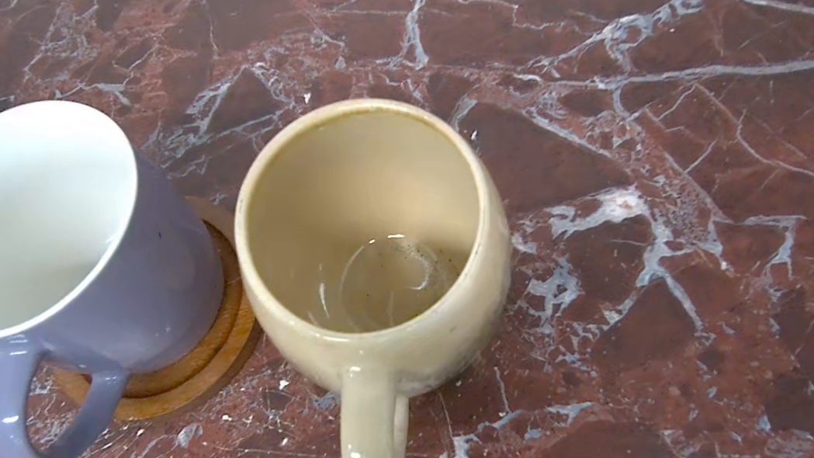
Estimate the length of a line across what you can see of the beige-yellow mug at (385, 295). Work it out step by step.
Physical size ~ 8.2 cm
Opposite edges: (279, 348), (508, 236)
Apparent size = sqrt((508 - 279)**2 + (348 - 236)**2) = 255 px
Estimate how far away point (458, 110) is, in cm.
30.2
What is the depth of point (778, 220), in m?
0.264
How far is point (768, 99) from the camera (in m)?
0.289
